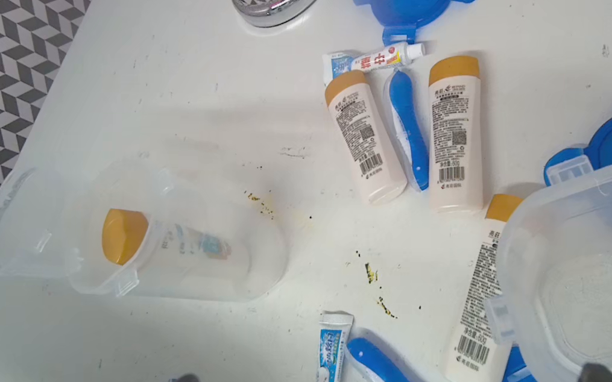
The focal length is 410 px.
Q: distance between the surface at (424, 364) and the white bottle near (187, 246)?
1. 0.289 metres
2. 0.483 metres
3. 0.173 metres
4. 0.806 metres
3.
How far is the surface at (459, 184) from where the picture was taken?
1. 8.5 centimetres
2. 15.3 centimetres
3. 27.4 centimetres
3.
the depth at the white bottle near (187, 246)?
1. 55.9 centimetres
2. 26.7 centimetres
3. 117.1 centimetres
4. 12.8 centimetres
2.
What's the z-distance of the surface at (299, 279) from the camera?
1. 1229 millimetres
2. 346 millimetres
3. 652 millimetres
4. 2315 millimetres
2.
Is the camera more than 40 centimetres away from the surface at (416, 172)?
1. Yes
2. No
2.
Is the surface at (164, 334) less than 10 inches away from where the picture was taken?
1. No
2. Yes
1.
